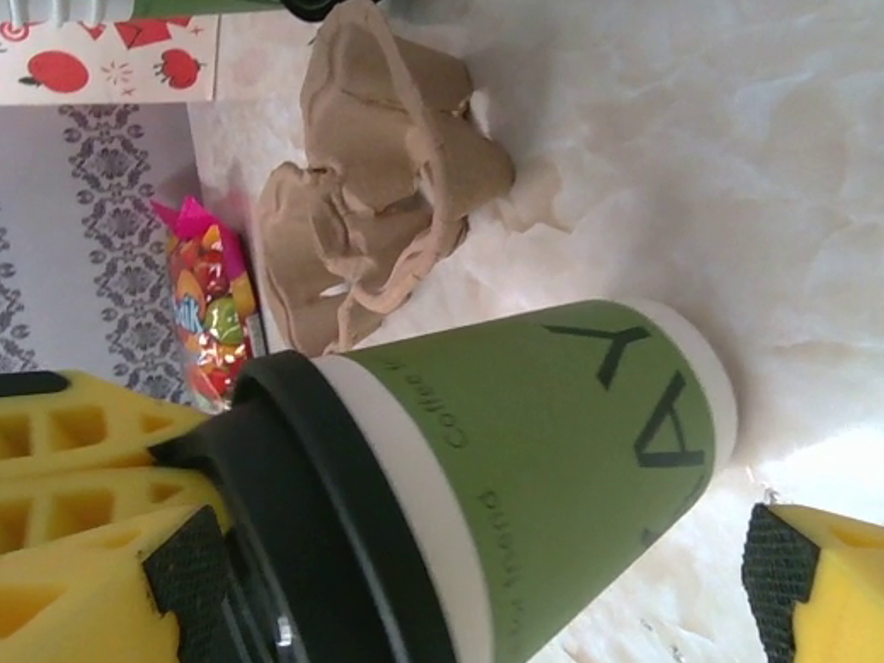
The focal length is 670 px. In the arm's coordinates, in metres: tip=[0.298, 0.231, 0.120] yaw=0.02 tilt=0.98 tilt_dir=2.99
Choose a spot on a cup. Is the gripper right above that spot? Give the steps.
Cup: pixel (533, 466)
Spot straight below the gripper: (881, 356)
Gap right in the image: about -0.024 m
Gap up in the image: about -0.011 m
Image right, in the arm's axes = (cos(yaw), sin(yaw)) = (cos(0.02), sin(0.02)) = (1.000, 0.020)
Image up, in the arm's axes = (-sin(yaw), cos(yaw)) = (-0.020, 1.000)
Move = gap right * image right + gap up * image up = -0.024 * (1.000, 0.020) + (-0.011) * (-0.020, 1.000) = (-0.024, -0.011) m
Target = tip + move = (0.298, 0.231) + (-0.024, -0.011) = (0.274, 0.220) m
Length of the move = sqrt((-0.024)^2 + (-0.011)^2) = 0.026 m
Lined up (within 0.02 m)? 0.026 >= 0.02, so no
